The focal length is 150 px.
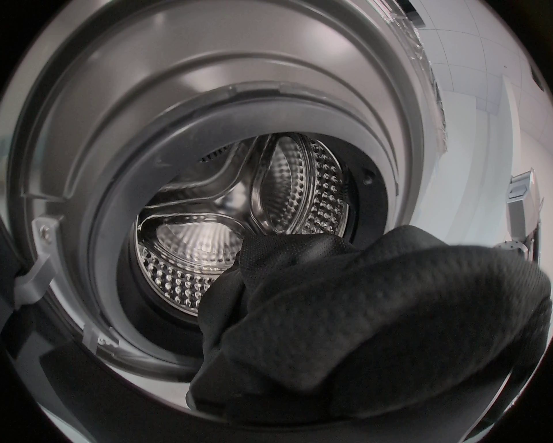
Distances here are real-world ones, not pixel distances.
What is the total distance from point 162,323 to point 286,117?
0.223 meters

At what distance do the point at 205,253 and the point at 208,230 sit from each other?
0.236 ft

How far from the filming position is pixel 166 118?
39mm

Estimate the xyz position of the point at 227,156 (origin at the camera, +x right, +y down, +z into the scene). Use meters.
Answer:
(-0.110, -0.145, 0.311)

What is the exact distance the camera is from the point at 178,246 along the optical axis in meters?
0.345

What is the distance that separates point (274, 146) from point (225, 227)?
0.248 meters

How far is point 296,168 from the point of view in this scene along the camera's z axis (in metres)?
0.434

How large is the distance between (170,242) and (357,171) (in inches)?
16.49

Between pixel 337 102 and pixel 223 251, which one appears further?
pixel 223 251

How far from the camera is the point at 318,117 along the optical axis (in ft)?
0.204

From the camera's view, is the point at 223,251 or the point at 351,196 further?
the point at 223,251

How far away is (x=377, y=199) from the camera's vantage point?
148mm

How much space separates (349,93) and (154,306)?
0.863 ft

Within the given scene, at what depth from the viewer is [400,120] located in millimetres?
97

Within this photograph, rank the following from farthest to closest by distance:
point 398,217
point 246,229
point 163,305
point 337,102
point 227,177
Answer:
1. point 246,229
2. point 227,177
3. point 398,217
4. point 163,305
5. point 337,102

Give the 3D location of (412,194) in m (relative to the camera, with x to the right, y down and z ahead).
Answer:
(0.199, -0.039, 0.170)

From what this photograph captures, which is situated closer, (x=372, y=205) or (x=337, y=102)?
(x=337, y=102)

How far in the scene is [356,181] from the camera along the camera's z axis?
0.164 meters

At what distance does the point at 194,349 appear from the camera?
0.468 ft

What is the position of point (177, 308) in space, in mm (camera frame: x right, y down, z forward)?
(-137, 121, 165)

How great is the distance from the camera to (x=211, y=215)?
35.6 cm

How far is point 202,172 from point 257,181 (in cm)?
13.1

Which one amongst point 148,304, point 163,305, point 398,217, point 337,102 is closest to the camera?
point 337,102
